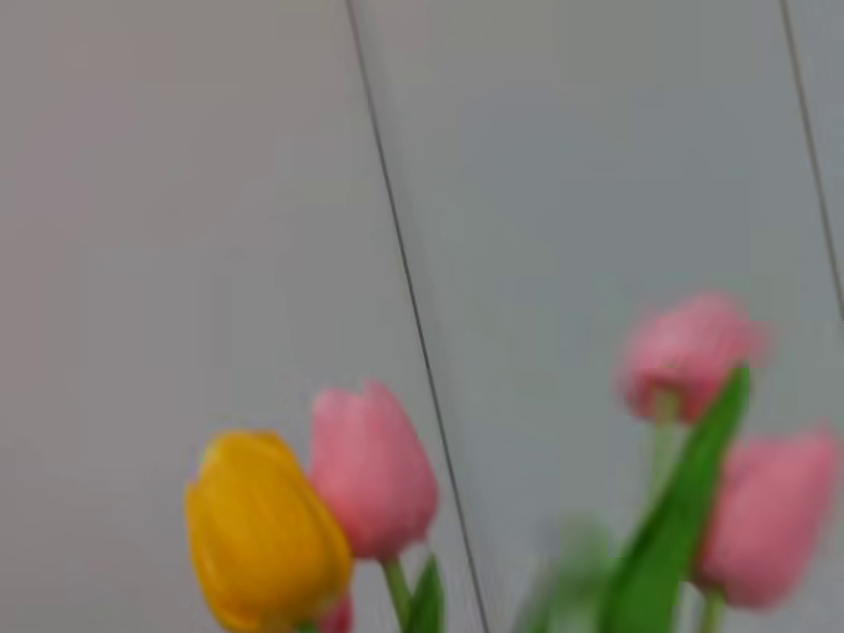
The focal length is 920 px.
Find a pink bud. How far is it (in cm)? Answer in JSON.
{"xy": [373, 474], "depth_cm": 21.4}
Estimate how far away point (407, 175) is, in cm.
73.4
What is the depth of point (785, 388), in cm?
48.2
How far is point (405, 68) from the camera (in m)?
0.707
